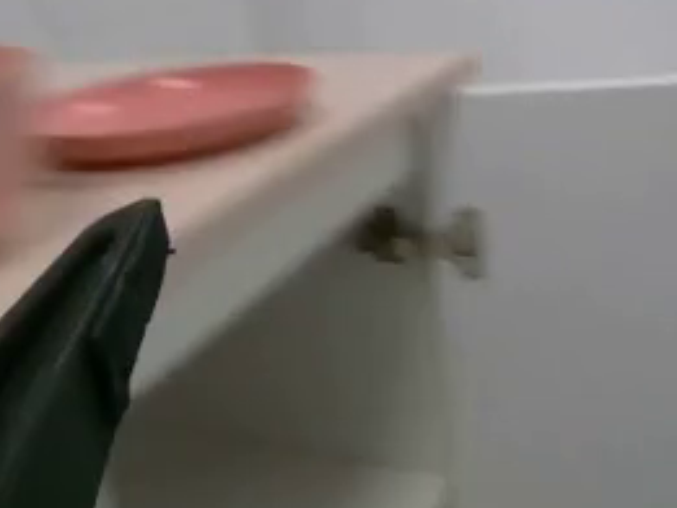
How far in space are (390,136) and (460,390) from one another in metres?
0.243

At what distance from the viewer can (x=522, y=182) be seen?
2.099 feet

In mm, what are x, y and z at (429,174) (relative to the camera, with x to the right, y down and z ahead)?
(72, -62, 660)

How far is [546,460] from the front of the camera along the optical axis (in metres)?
0.719

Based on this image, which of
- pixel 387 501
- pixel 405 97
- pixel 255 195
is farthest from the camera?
pixel 387 501

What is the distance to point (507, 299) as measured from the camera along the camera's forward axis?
67.6cm

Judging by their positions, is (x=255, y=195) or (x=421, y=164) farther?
(x=421, y=164)

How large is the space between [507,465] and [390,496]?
116 mm

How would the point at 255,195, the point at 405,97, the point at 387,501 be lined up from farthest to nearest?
the point at 387,501 > the point at 405,97 > the point at 255,195

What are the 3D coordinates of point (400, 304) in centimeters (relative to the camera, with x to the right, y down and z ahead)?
(5.3, 4.2, 70.7)

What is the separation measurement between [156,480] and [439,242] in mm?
390

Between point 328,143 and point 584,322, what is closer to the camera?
point 328,143

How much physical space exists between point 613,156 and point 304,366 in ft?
1.082

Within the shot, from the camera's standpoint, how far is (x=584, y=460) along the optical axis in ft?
2.320

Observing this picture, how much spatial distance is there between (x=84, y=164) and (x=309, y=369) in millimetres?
334

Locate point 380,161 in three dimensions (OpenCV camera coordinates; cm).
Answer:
(3.0, -6.5, 60.1)

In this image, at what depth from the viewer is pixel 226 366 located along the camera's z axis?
80.1cm

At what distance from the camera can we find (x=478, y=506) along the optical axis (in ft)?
2.493

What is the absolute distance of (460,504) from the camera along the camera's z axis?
2.512 feet

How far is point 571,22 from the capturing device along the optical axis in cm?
87.8

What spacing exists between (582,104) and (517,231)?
11.2cm

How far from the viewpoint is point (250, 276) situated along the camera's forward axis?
0.464 m

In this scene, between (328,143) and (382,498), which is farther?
(382,498)
